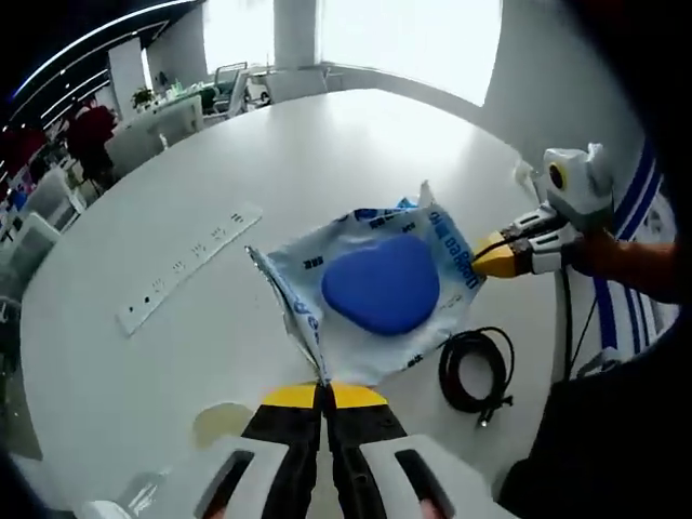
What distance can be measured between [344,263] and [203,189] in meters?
0.426

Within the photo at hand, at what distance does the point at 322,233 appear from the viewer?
160 mm

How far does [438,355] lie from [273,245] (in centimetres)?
27.0

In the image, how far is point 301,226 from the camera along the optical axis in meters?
0.350

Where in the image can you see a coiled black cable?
(476, 371)

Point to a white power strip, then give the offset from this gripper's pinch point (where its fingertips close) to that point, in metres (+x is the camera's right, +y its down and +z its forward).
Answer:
(188, 265), offset (-0.225, -0.065, 0.182)

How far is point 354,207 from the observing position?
377mm

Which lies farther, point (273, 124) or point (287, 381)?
point (273, 124)

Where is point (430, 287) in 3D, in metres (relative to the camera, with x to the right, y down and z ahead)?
(0.076, 0.010, 0.171)

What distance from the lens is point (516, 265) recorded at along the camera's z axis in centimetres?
16.1

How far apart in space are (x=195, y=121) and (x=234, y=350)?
0.990 meters

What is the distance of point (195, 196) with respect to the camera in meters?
0.404

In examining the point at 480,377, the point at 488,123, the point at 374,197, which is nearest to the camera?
the point at 480,377

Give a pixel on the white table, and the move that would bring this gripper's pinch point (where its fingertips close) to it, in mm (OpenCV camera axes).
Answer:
[324,141], offset (-23, -398, 402)

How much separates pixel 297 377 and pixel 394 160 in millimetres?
489

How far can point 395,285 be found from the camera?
15.9 cm

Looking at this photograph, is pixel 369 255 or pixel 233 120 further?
pixel 233 120

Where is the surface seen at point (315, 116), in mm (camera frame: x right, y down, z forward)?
(-67, -546, 653)

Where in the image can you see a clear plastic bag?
[357, 243]

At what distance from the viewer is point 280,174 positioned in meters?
0.432

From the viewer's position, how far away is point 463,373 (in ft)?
0.753
